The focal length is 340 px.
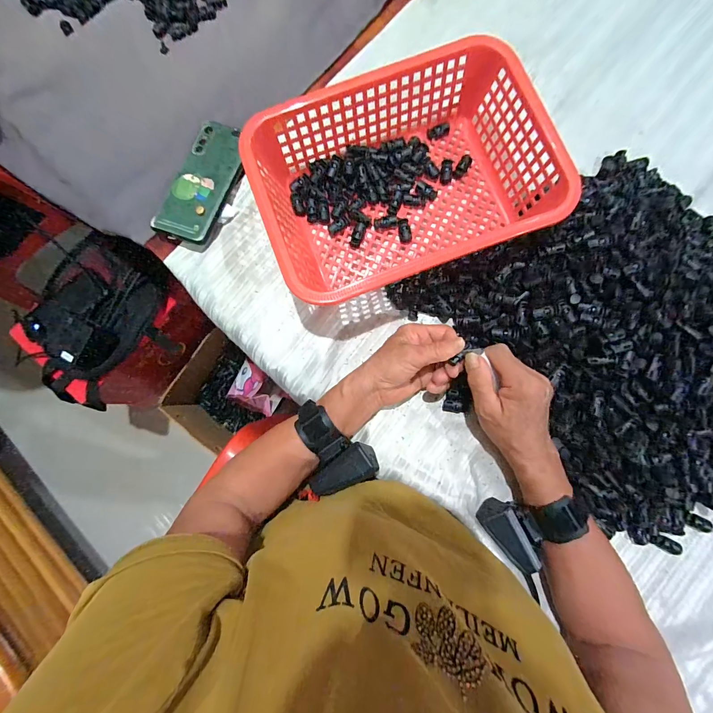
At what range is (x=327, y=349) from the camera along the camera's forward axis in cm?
39.2

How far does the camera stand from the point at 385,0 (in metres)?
0.45

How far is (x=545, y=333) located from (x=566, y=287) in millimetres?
51

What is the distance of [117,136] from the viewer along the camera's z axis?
1.451ft

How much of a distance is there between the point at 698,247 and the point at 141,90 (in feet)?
2.24

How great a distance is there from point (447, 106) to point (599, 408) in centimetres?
38.0

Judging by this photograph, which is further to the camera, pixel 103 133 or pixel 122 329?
pixel 122 329

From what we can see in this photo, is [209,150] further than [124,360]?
No

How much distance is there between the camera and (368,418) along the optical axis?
374mm

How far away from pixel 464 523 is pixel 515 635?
12.2 cm

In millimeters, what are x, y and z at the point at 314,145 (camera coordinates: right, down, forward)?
(-48, -243, 392)

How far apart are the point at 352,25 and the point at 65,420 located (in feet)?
3.44

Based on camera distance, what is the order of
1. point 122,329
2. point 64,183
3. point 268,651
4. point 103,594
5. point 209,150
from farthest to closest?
point 122,329 → point 64,183 → point 209,150 → point 103,594 → point 268,651

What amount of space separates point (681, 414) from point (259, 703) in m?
0.41

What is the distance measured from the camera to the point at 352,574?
0.693ft

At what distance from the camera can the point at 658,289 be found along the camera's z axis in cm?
33.4

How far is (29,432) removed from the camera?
2.847 ft

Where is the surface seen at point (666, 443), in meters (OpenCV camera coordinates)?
(0.310, 0.087, 0.341)

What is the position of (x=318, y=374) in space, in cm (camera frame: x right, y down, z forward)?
(-4.4, 2.0, 39.2)

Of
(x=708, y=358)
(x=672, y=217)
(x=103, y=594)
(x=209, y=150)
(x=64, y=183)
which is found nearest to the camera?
(x=103, y=594)

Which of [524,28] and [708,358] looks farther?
[524,28]

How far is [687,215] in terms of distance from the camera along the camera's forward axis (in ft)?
1.23

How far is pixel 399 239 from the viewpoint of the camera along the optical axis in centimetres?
40.7
